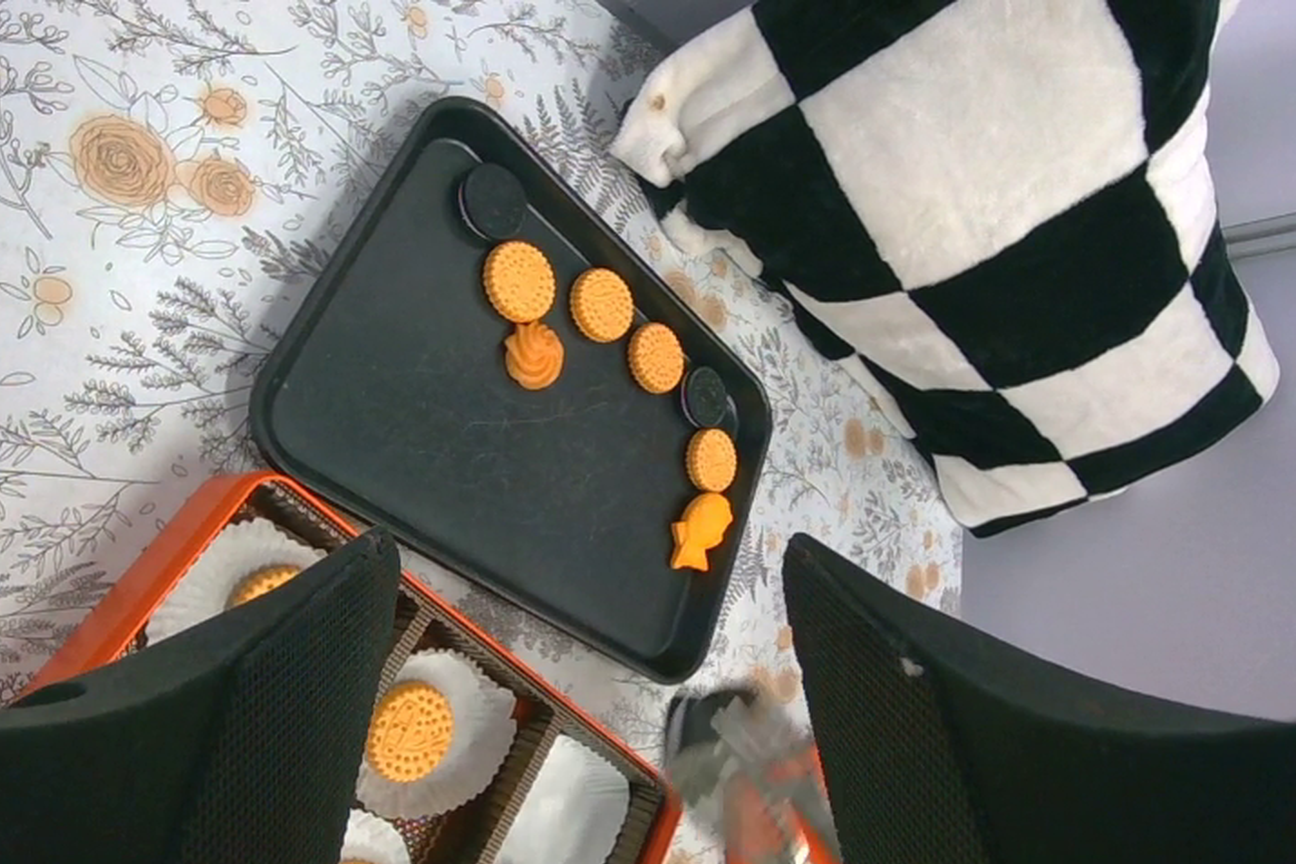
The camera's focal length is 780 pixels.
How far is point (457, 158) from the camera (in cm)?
45.0
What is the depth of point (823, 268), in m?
0.54
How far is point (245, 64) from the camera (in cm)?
37.3
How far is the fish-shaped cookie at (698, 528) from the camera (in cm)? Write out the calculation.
Actual size ~ 6.0 cm
Edge pixels: (680, 567), (717, 492)
Size in the image = sqrt((717 - 680)**2 + (567 - 492)**2) = 84 px
Depth = focal length * actual size / size in the image = 780 * 6.0 / 84 = 55.7 cm
